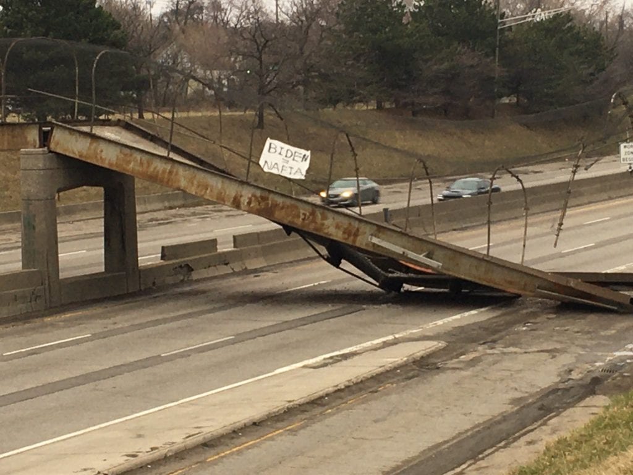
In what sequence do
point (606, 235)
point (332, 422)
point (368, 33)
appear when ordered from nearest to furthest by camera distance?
point (332, 422) → point (606, 235) → point (368, 33)

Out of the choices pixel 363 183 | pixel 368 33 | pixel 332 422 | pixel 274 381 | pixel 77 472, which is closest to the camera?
pixel 77 472

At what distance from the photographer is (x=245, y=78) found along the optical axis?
72.9 meters

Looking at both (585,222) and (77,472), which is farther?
(585,222)

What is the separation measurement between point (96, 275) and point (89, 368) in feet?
26.3

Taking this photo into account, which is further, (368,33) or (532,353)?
(368,33)

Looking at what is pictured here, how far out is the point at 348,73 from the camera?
77.1 metres

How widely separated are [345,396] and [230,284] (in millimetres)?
13108

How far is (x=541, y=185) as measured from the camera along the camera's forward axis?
46.1m

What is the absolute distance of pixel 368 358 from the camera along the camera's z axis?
18.1 metres

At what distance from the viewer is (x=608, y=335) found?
2055 cm

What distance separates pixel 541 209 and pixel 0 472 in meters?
36.4

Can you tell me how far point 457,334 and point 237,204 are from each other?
226 inches

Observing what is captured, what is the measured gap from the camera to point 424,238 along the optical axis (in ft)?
75.2

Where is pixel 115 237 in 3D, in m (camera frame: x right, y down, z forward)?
(-5.05, 0.01, 27.03)

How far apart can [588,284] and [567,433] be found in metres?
10.6

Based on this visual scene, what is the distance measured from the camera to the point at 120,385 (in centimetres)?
1681

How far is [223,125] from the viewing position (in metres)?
66.5

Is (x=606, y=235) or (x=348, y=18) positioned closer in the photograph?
(x=606, y=235)

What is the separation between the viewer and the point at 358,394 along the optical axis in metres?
15.6

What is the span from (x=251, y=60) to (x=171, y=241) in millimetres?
40931

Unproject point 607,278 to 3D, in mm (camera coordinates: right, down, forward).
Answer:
(6402, 905, 23641)

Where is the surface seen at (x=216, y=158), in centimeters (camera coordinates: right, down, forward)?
(-563, -445, 6022)
